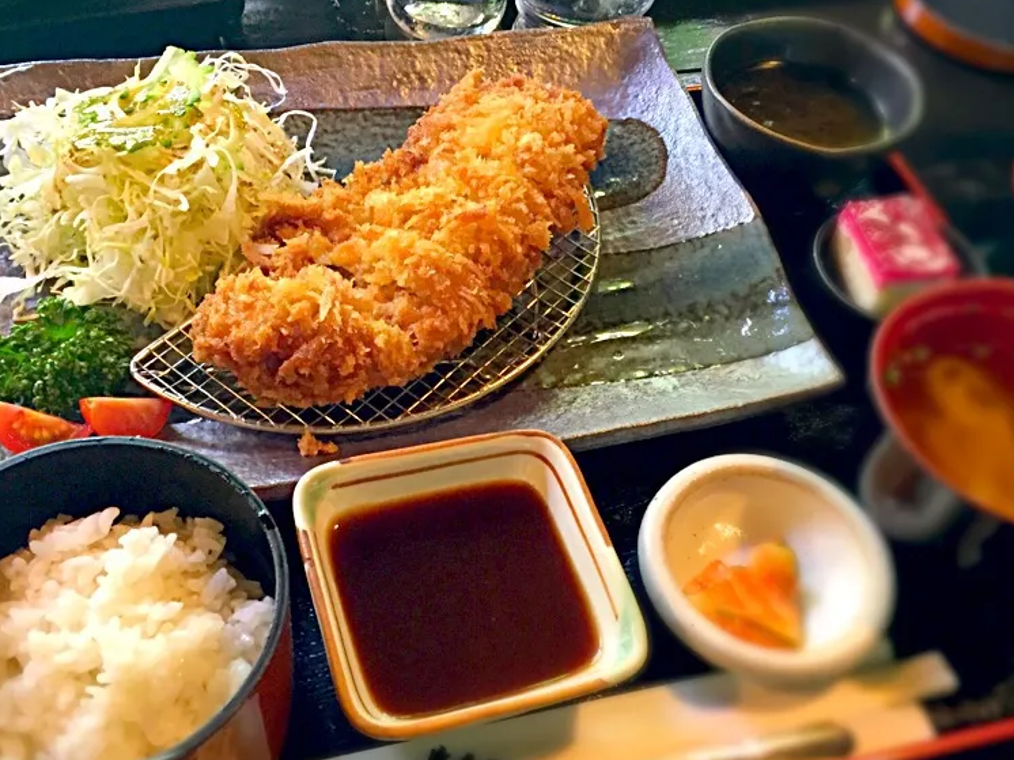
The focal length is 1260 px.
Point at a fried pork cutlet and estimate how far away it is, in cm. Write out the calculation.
Pixel: (404, 248)
Endpoints: (229, 370), (596, 113)
Apparent span = sqrt((596 - 229)^2 + (370 - 113)^2) = 448 px
Real span: about 17.2 cm
Depth = focal length * real span / apparent span = 1260 * 17.2 / 448 = 48.4 cm
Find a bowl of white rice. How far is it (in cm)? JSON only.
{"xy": [87, 650], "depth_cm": 33.0}
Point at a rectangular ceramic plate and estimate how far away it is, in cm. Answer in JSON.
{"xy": [594, 386], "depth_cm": 47.5}
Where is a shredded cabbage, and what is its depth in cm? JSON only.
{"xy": [137, 184], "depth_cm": 50.6}
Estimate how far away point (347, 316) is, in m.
0.45
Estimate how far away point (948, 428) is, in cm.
30.2
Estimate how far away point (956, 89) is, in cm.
29.1
